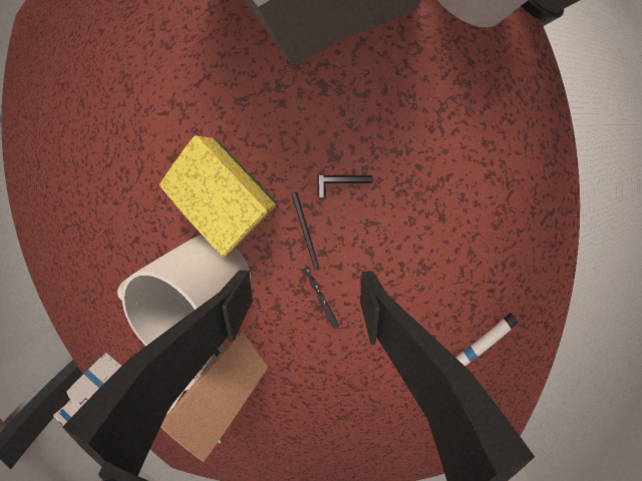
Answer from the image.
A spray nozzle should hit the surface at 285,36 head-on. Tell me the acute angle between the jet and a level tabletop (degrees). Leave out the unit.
0
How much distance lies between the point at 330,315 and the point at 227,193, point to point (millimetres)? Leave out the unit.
155
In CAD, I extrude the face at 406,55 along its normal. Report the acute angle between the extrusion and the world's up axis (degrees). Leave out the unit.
0
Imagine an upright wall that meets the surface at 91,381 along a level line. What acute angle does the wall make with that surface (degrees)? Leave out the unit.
0
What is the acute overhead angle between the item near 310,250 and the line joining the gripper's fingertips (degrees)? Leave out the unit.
74
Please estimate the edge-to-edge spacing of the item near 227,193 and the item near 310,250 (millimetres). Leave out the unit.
16
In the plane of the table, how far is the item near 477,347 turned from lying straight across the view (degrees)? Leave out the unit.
45
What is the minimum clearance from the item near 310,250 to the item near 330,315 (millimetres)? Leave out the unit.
3
